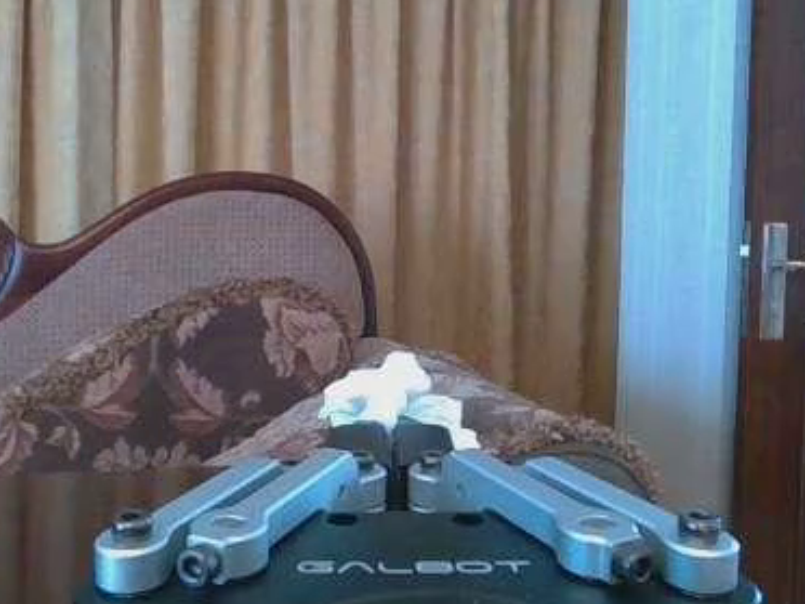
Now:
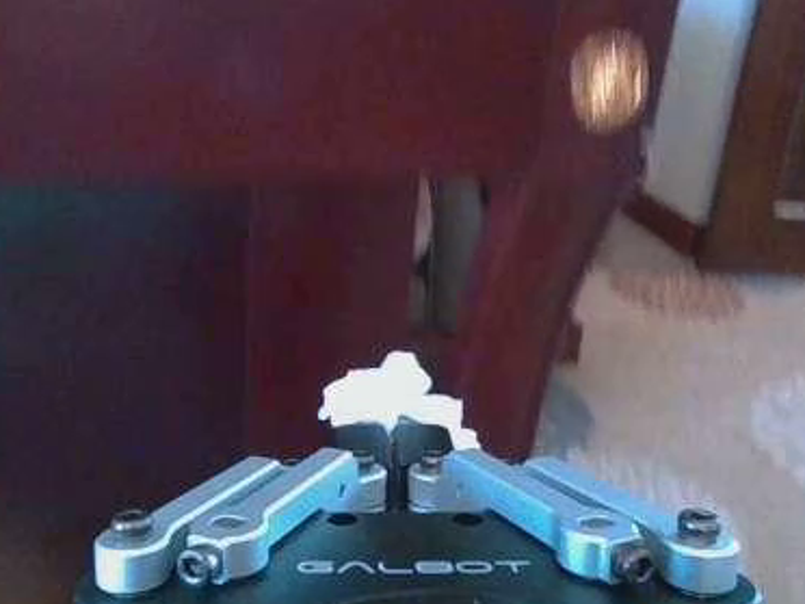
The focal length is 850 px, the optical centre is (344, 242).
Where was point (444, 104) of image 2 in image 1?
out of view
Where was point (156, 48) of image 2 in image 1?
out of view
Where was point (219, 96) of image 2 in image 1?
out of view
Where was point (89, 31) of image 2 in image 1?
out of view
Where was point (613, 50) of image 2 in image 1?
out of view
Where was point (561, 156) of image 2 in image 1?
out of view
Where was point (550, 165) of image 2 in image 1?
out of view
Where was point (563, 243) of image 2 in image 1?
out of view
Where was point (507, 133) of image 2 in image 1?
out of view
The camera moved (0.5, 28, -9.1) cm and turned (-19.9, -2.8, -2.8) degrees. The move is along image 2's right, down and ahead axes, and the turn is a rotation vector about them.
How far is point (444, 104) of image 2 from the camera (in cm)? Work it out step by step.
Match in image 1: out of view, so can't triangulate
Estimated depth ≈ 42.7 cm
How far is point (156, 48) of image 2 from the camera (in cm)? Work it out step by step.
Match in image 1: out of view, so can't triangulate
Estimated depth ≈ 38.7 cm
